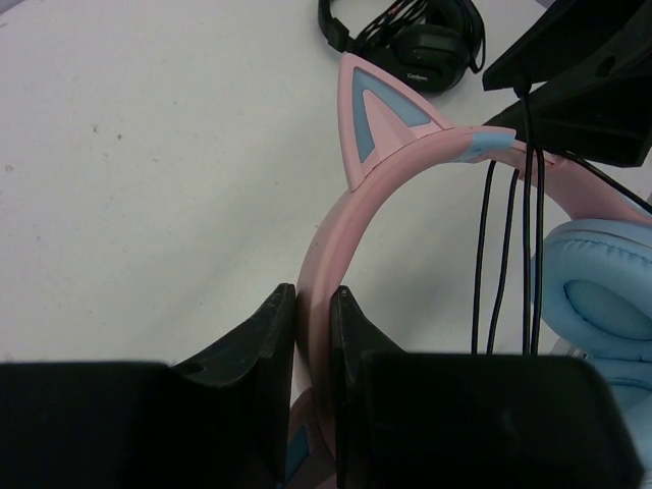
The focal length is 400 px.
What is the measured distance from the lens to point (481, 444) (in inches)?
1.18

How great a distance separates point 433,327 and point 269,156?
0.819 feet

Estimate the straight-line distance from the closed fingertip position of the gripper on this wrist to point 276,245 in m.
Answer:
0.263

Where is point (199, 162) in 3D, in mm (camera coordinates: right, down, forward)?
(-137, -93, 421)

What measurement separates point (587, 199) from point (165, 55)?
0.453 metres

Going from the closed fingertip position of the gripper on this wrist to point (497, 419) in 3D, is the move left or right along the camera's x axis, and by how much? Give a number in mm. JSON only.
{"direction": "right", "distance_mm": 19}

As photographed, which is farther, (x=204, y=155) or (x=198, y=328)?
(x=204, y=155)

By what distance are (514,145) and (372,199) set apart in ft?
0.262

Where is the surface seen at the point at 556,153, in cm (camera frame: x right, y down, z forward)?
(10.4, -4.4, 18.0)

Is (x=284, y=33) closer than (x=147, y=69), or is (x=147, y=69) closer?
(x=147, y=69)

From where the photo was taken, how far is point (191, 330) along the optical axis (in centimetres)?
37.4

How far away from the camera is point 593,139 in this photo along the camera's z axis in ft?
0.625

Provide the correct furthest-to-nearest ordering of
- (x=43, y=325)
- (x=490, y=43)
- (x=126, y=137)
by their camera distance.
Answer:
1. (x=490, y=43)
2. (x=126, y=137)
3. (x=43, y=325)

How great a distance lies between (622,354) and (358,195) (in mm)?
154

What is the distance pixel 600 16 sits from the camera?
19.1 cm

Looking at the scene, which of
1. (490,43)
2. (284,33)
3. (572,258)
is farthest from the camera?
(490,43)

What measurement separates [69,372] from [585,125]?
219 millimetres

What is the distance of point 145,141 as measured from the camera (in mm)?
420

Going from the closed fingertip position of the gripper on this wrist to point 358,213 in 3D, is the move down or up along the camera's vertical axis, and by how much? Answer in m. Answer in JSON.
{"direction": "up", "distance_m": 0.028}

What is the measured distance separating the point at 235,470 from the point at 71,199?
1.371 ft

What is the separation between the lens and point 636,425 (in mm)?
159

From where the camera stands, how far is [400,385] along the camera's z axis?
0.033 metres

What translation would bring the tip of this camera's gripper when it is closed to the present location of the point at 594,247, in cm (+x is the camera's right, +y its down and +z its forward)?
(12.3, -1.8, 2.4)

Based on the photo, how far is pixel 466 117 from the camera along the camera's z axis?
1.569 ft

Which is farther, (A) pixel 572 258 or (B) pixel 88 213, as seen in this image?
(B) pixel 88 213

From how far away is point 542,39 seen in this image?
0.205m

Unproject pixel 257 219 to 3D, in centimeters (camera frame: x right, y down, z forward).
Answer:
(-7.4, -3.1, 41.1)
